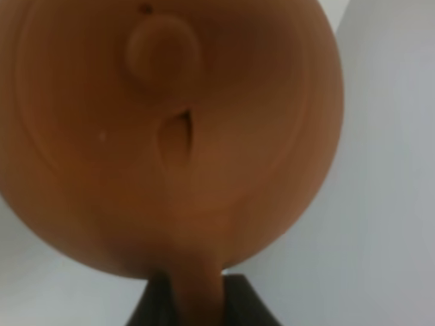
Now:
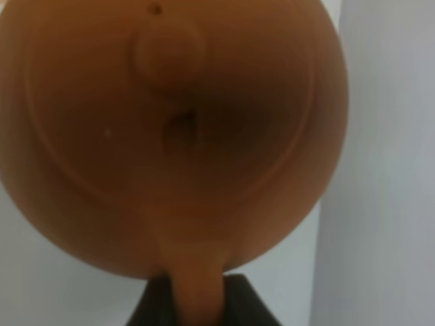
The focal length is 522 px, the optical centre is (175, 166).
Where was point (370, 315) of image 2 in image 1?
hidden
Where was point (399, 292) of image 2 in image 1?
[280, 306]
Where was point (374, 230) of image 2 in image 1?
[277, 251]
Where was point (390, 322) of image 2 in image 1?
out of view
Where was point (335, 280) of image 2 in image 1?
hidden
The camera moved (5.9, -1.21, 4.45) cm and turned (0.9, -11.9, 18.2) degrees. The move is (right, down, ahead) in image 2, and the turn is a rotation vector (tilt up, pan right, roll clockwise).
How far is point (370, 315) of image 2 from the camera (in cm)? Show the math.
Same point in image 1: hidden, so can't triangulate
Estimated depth: about 42.8 cm
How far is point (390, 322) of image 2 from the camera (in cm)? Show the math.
Same point in image 1: out of view, so can't triangulate
Estimated depth: about 41.9 cm
